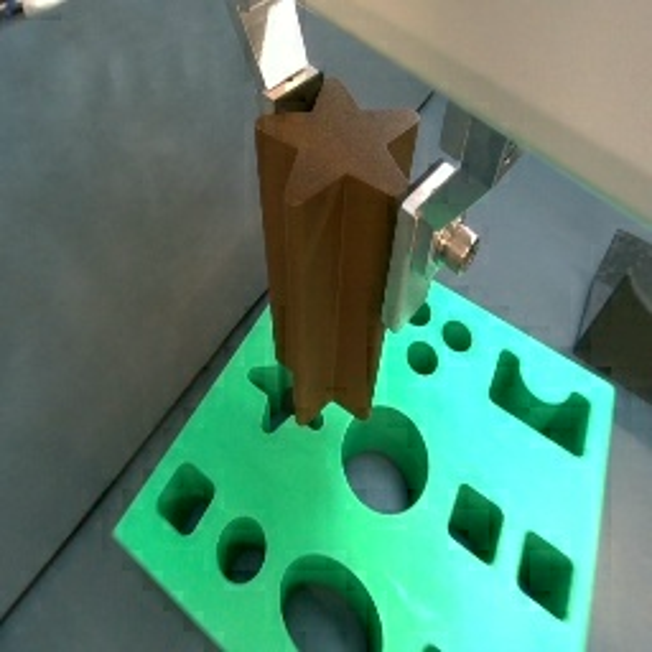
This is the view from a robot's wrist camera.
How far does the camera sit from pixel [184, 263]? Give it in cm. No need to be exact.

31 cm.

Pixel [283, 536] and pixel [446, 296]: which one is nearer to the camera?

Pixel [283, 536].

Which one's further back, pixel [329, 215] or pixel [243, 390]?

Pixel [243, 390].

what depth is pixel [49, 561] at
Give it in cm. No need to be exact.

25 cm.

